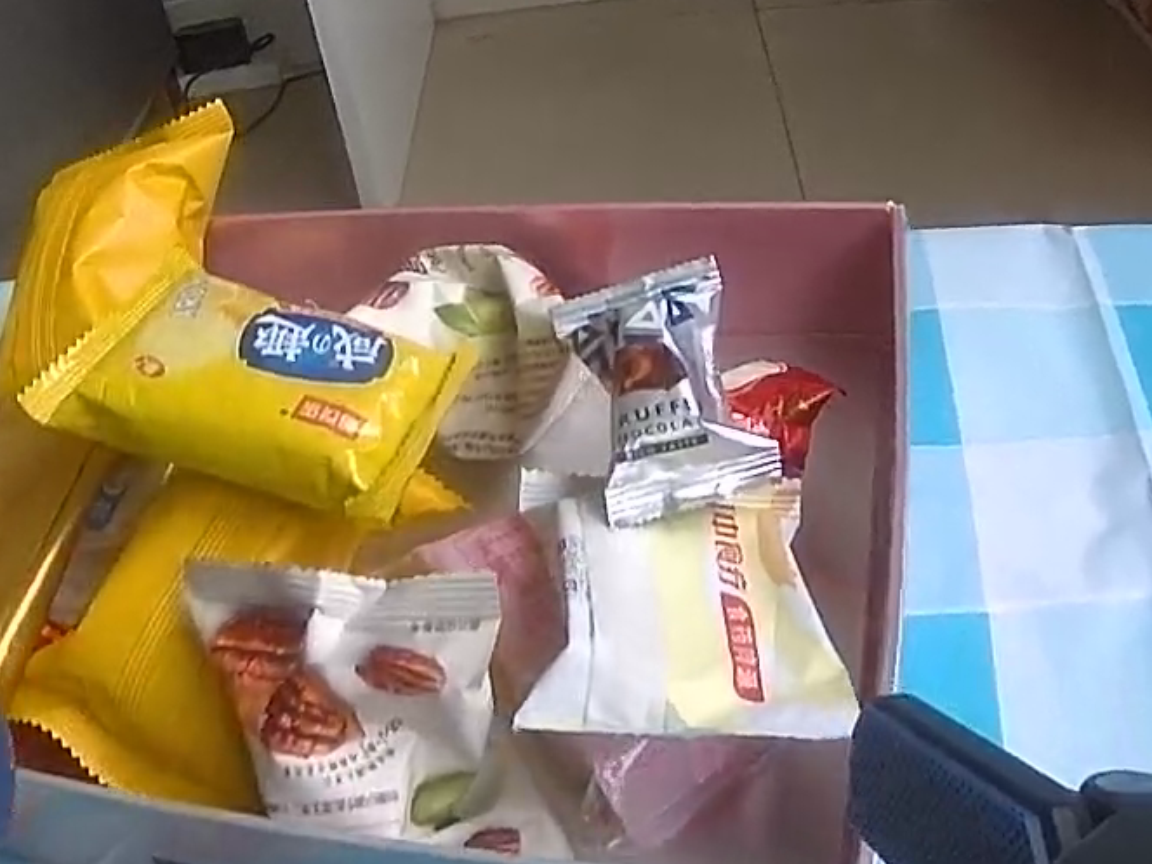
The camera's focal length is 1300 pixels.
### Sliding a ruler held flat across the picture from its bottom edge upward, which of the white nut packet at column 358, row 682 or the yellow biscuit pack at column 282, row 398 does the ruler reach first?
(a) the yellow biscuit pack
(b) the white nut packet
b

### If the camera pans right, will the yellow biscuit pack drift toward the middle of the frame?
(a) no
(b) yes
a

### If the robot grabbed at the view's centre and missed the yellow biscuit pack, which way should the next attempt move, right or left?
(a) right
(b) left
b

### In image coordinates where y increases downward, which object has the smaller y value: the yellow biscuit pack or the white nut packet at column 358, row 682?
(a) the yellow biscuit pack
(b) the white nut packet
a

